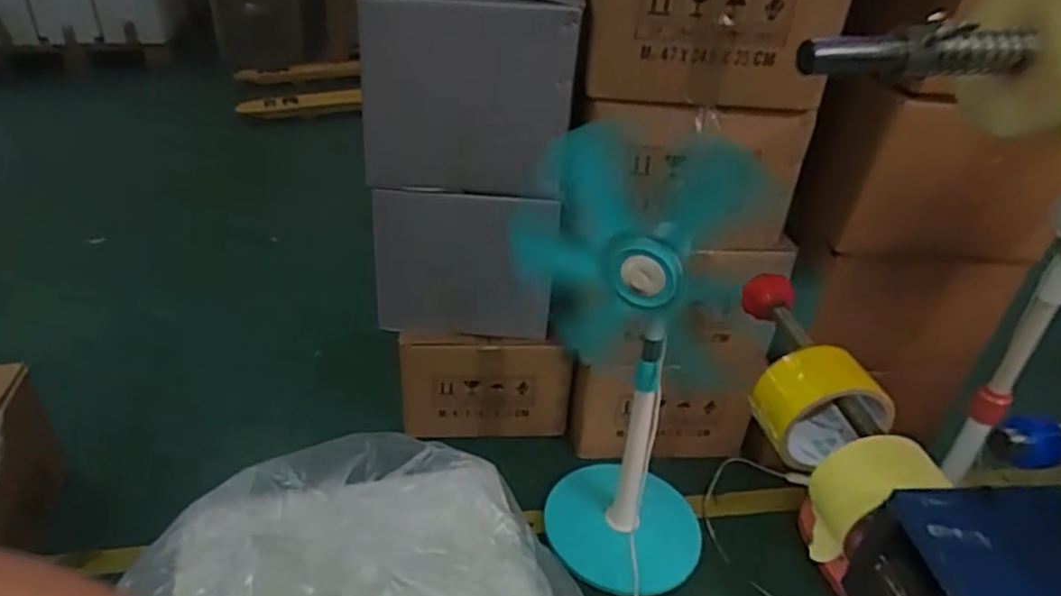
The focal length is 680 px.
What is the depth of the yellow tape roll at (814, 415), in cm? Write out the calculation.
Edges: (762, 431), (871, 375)
Real span ≈ 9.9 cm
Apparent span = √((871 − 762)² + (431 − 375)²) = 123 px
Distance = focal length × real span / apparent span = 680 × 9.9 / 123 = 54.7 cm
